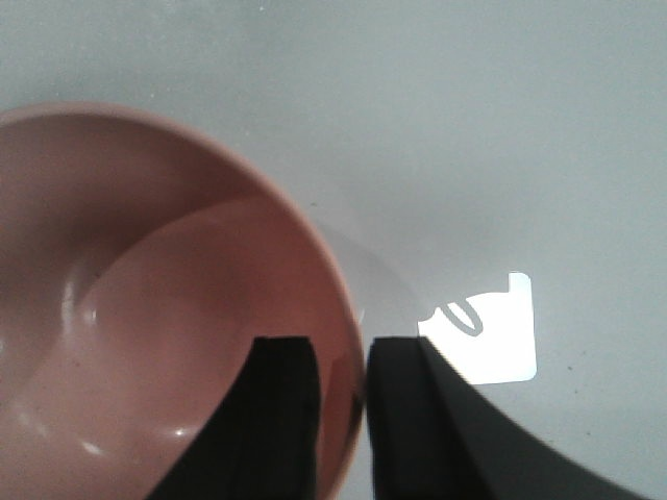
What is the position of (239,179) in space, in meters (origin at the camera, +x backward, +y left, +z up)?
(-0.159, 0.028, 0.018)

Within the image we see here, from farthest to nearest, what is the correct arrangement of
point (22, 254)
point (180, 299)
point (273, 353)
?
point (180, 299) > point (22, 254) > point (273, 353)

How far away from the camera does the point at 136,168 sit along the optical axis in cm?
14.2

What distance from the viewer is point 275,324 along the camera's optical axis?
6.47 inches

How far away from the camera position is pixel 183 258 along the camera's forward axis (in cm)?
17.0

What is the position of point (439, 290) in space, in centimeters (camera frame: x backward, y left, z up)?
(-18.7, -4.0, -1.9)

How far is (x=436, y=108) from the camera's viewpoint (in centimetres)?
17.9

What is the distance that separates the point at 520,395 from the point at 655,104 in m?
0.111

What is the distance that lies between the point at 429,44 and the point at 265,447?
0.484ft

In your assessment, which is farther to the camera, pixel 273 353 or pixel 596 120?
pixel 596 120

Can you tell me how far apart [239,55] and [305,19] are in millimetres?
27

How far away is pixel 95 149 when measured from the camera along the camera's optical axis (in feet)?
0.439

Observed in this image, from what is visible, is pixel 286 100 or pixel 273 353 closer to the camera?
pixel 273 353

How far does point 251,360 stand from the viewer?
0.095m

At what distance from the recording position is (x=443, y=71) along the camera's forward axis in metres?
0.178

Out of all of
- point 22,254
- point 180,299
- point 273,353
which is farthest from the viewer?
point 180,299

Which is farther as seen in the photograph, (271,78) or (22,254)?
(271,78)

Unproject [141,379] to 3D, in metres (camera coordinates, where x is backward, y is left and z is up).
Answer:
(-0.174, 0.064, -0.048)

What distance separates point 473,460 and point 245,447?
32mm

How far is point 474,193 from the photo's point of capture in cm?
18.2

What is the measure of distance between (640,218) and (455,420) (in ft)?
0.456

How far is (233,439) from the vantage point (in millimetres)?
76

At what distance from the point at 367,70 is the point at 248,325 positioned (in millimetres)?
97
